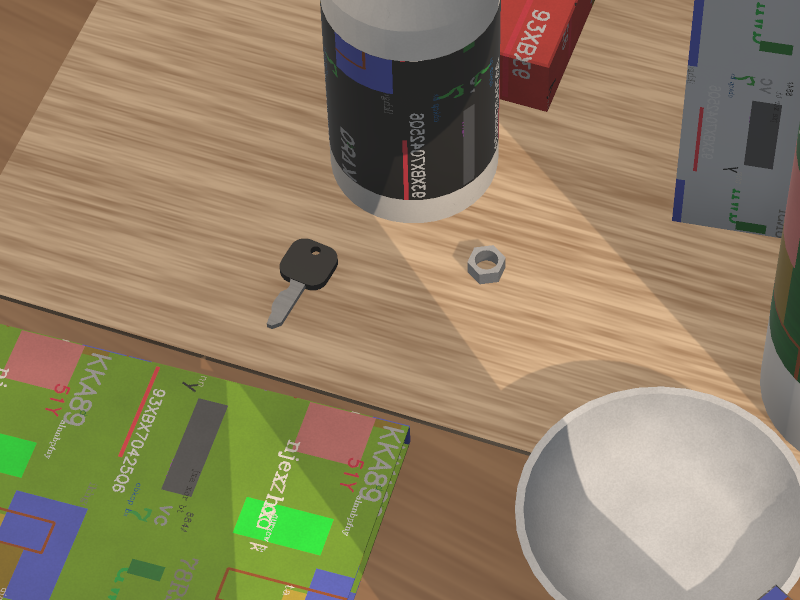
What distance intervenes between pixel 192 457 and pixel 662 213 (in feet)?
0.691

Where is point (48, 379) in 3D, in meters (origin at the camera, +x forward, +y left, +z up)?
(1.028, 0.130, -0.029)

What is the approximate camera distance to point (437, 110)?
1.022 metres

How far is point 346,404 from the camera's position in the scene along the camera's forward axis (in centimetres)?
103.3

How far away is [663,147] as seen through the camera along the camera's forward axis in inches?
43.14

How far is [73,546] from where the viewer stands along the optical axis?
3.239ft

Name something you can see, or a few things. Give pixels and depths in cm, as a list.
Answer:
- key (302, 275): 105.9 cm
- nut (486, 256): 106.4 cm

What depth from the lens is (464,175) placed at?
41.81 inches

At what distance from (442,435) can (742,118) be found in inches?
6.29

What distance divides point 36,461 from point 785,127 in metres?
0.298

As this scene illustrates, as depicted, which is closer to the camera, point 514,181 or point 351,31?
point 351,31

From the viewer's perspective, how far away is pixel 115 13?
1.141 meters

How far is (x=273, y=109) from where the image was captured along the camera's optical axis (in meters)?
1.111

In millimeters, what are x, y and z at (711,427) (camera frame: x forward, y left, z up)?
(1001, -112, -46)

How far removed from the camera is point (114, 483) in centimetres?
100.2

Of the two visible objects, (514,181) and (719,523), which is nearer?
(719,523)

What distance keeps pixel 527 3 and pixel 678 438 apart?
0.655 feet

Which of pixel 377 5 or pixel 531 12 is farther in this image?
pixel 531 12
